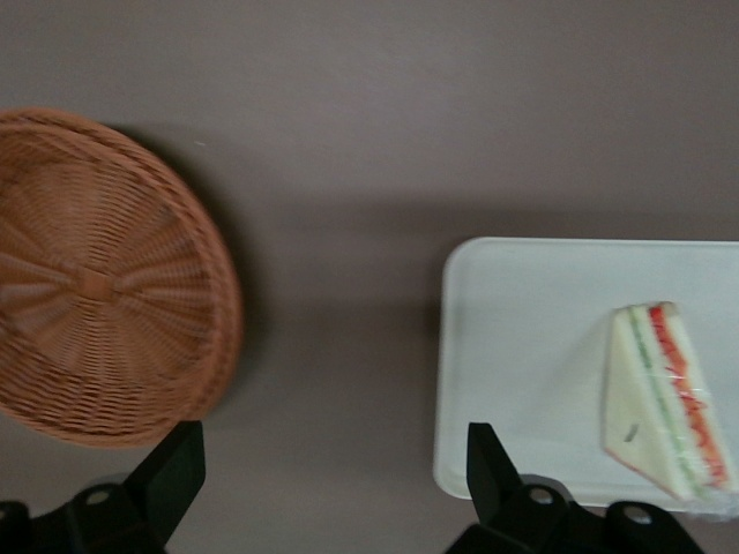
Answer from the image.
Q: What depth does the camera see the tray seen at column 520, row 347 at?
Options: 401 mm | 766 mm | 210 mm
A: 401 mm
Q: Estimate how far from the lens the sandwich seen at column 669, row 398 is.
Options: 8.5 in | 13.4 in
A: 13.4 in
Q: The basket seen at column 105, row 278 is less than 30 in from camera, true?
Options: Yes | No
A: Yes
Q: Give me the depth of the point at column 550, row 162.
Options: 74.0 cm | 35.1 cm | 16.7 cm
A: 35.1 cm
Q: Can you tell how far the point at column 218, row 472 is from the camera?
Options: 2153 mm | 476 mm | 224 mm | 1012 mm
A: 476 mm
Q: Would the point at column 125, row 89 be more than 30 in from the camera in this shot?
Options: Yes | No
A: No
